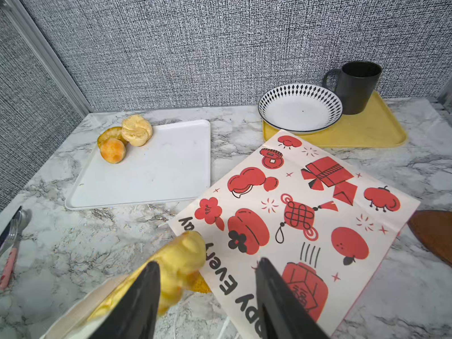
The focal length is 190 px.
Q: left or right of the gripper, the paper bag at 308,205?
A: Right
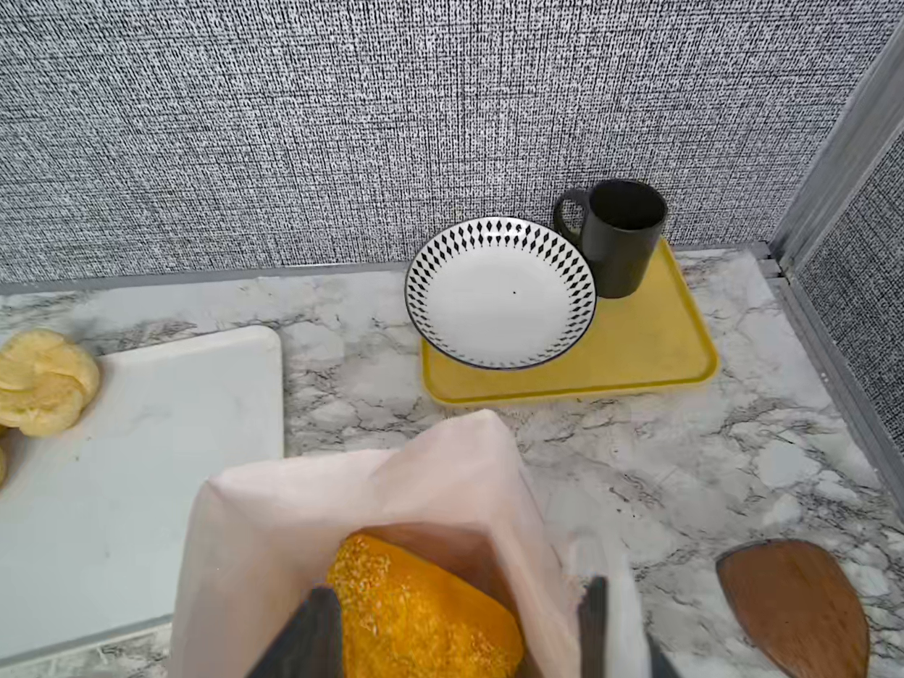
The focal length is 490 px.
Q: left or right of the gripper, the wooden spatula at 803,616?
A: Right
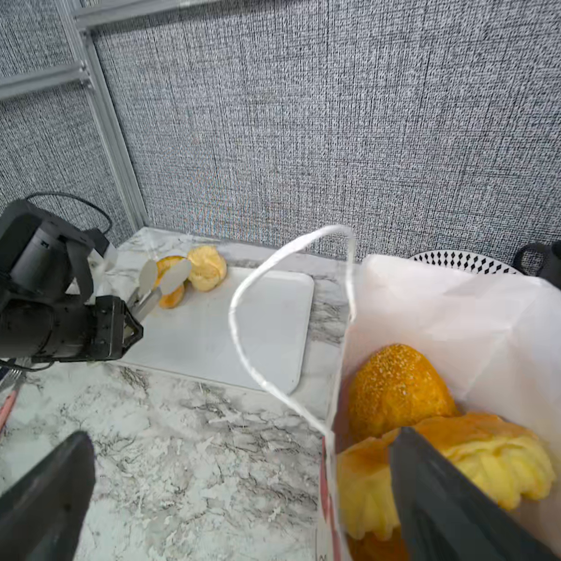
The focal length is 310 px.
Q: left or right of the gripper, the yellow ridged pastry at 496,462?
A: Right
